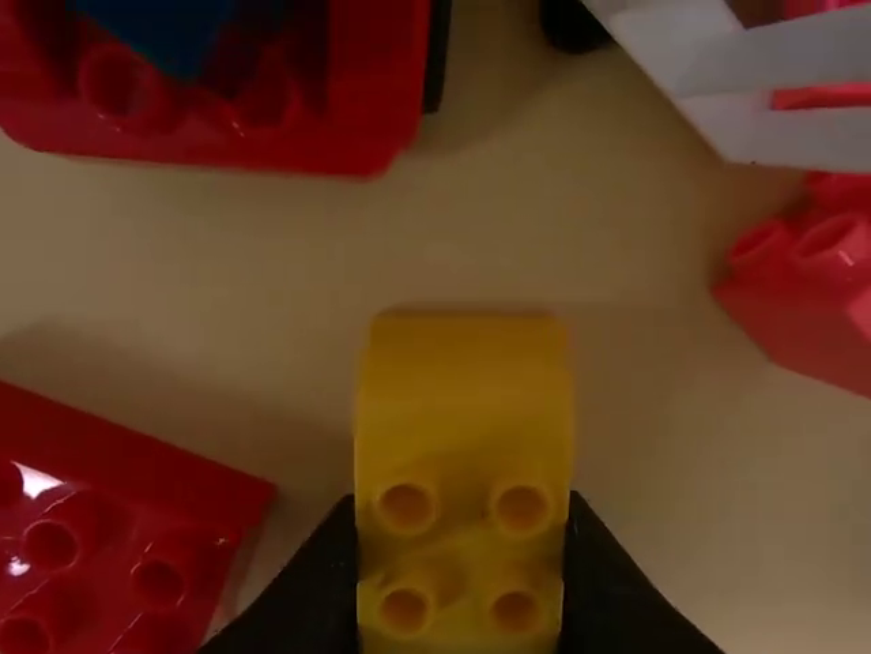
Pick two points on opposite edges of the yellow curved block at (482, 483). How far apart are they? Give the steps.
True size ≈ 3.2 cm
Endpoints: (355, 483), (569, 483)
Size in pixels = 569 − 355 = 214 px
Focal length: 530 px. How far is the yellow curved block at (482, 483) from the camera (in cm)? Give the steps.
Distance = focal length × true size / size in pixels = 530 × 3.2 / 214 = 7.9 cm
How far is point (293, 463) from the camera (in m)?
0.099
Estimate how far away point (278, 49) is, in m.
0.065
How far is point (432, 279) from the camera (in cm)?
9.4
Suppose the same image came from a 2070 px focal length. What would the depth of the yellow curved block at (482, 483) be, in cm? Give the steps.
Distance = focal length × true size / size in pixels = 2070 × 3.2 / 214 = 31.0 cm
